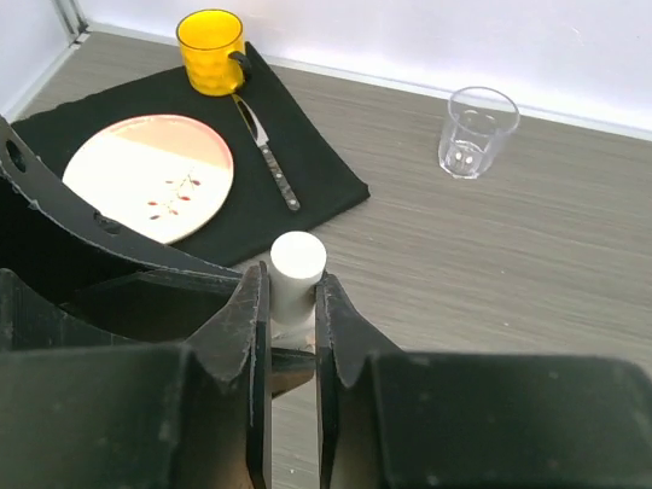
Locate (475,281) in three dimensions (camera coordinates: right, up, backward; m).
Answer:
(0.165, -0.041, -0.534)

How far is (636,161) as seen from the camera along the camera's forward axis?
0.638m

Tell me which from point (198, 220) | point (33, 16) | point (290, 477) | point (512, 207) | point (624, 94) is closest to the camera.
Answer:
point (290, 477)

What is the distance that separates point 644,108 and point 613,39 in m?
0.124

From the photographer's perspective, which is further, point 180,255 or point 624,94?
point 624,94

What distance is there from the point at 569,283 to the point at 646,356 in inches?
3.96

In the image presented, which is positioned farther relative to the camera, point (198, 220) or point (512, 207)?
point (512, 207)

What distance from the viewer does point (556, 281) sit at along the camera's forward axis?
1.769ft

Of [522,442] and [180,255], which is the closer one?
[522,442]

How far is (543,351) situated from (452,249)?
0.143 meters

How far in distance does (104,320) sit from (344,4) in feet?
2.006

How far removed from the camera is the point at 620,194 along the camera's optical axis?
23.92 inches

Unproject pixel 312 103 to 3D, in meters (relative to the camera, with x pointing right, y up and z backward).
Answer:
(-0.020, 0.202, -0.669)

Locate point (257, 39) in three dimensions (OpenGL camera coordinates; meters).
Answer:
(-0.106, 0.318, -0.716)

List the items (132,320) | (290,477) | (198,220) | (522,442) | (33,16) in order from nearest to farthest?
(522,442), (132,320), (290,477), (198,220), (33,16)

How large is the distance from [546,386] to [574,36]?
27.23 inches

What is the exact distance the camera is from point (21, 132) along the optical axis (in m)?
0.613

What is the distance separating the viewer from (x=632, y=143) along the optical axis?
0.655 metres

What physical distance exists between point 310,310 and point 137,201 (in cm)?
47.5

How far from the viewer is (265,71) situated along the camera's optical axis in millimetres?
685

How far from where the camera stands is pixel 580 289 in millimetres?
536

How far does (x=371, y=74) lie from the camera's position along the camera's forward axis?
71.2 centimetres

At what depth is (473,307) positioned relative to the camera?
519 millimetres
